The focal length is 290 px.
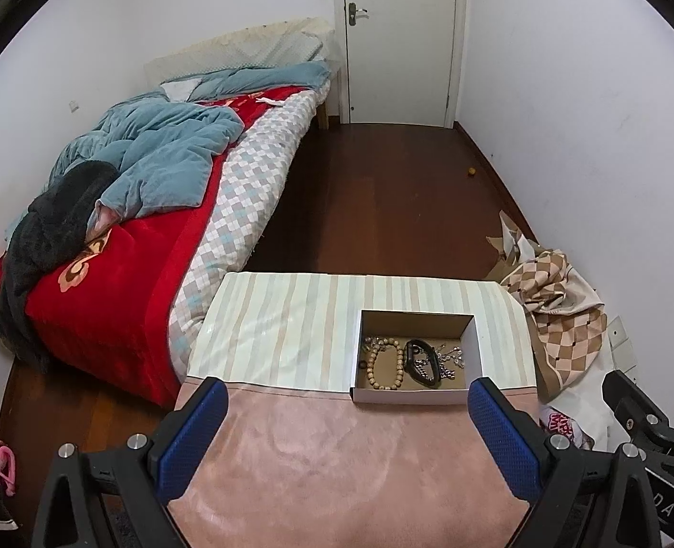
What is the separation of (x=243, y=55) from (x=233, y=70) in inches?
5.16

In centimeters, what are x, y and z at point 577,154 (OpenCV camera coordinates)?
(86.4, -45.6, 73.2)

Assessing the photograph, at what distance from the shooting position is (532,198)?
111.8 centimetres

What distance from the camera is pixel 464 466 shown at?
313 millimetres

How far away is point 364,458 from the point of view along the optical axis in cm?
33.8

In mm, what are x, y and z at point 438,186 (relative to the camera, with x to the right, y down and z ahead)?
(558, -495, 1516)

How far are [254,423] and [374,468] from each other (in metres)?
0.18

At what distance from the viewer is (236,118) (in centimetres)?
89.3

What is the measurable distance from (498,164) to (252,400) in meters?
1.72

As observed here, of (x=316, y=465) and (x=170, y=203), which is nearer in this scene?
(x=316, y=465)

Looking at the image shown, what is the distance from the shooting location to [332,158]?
1746mm

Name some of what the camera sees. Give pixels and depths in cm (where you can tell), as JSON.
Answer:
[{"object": "black band-like bracelet", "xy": [422, 364]}, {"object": "striped cream cloth", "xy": [276, 323], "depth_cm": 48.8}, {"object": "small table", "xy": [345, 484], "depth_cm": 31.5}, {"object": "tan wooden bead bracelet", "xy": [383, 366]}, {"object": "shallow white cardboard box", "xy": [415, 395], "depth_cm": 34.3}]

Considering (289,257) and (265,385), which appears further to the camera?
(289,257)

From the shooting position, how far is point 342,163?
1698mm

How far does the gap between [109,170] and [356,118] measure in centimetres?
190.6

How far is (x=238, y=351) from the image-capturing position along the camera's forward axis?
17.90 inches

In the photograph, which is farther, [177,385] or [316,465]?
[177,385]

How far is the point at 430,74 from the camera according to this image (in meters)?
1.77
